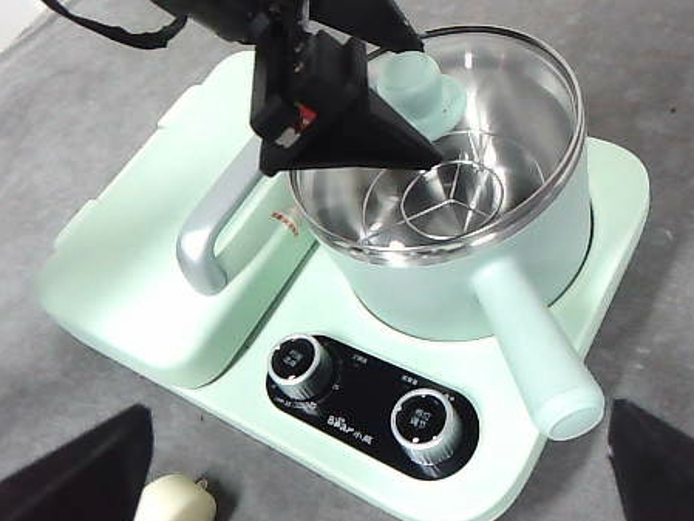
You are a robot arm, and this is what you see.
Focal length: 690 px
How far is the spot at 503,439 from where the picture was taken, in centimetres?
34.7 centimetres, roughly.
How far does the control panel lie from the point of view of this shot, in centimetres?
37.9 centimetres from the camera.
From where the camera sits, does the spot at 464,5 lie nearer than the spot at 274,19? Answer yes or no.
no
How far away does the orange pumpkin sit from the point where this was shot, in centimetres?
I can't find the orange pumpkin in this picture.
